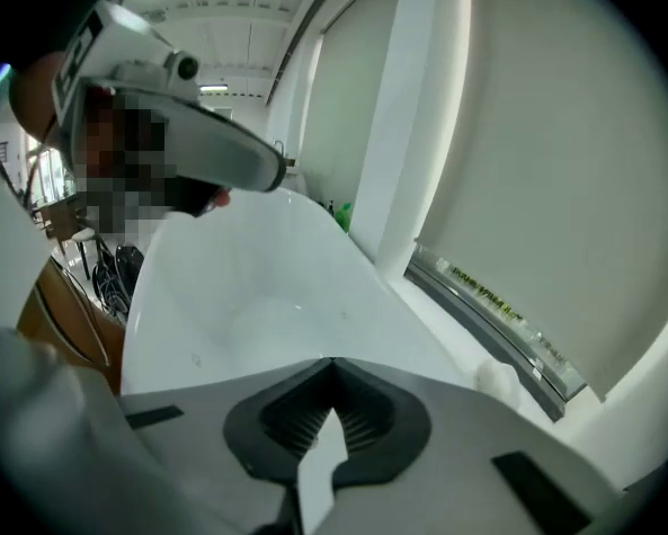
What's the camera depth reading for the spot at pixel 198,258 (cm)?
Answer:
57.1
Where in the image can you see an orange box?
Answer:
no orange box in this image
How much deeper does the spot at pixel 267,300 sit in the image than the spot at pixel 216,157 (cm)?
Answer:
70.3
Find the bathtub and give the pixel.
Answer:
247,301
